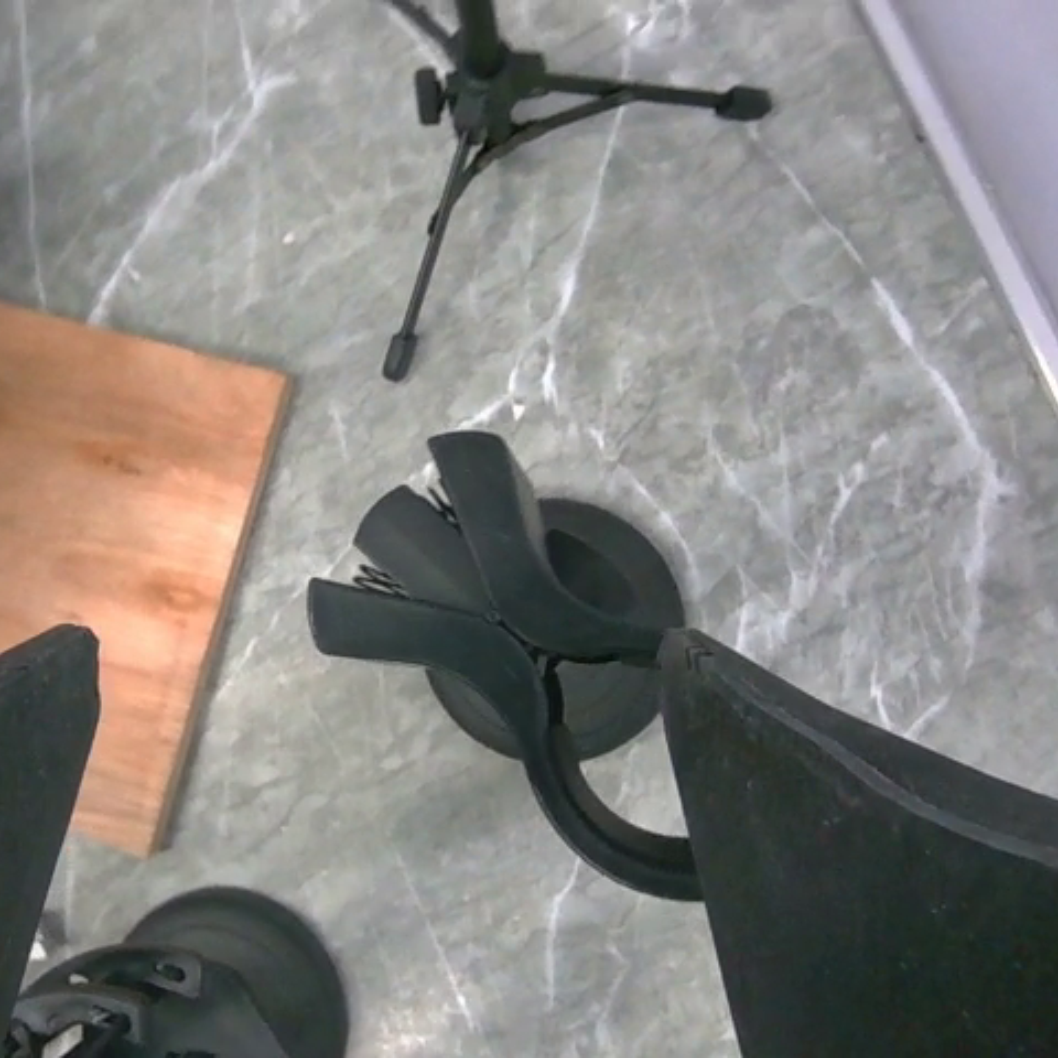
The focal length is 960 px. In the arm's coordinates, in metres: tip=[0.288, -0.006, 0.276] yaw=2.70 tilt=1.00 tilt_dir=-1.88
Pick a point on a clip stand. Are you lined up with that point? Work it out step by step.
Clip stand: pixel (516, 607)
Spot straight below the gripper: (406, 644)
Offset right in the picture ≈ 0.020 m
Offset up in the picture ≈ 0.006 m
Picture right, in the arm's axes = (cos(yaw), sin(yaw)) = (cos(2.70), sin(2.70)) = (-0.904, 0.427)
Picture up, in the arm's axes = (-sin(yaw), cos(yaw)) = (-0.427, -0.904)
Move = offset right · picture right + offset up · picture up = 0.020 · (-0.904, 0.427) + 0.006 · (-0.427, -0.904) = (-0.021, 0.003) m
Target = tip + move = (0.288, -0.006) + (-0.021, 0.003) = (0.267, -0.003) m
Length of the move = √((-0.021)² + 0.003²) = 0.021 m
Lined up (within 0.02 m)? 0.021 ≥ 0.02, so no
